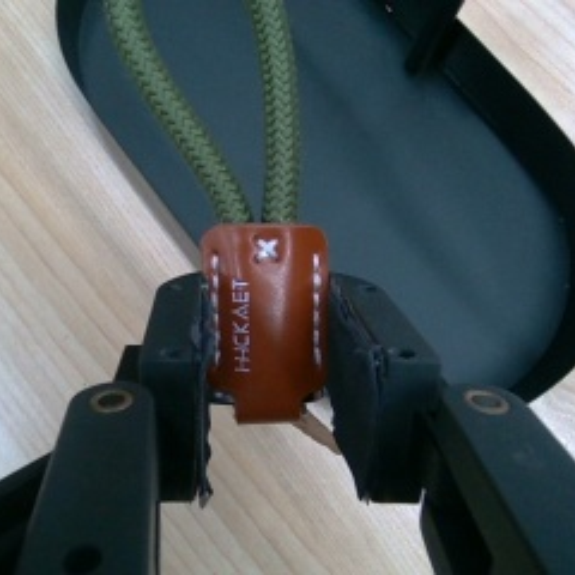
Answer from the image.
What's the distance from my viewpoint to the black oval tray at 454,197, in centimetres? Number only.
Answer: 24.6
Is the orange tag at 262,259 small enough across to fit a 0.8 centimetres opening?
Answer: no
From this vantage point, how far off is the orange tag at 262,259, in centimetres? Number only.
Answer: 8.4
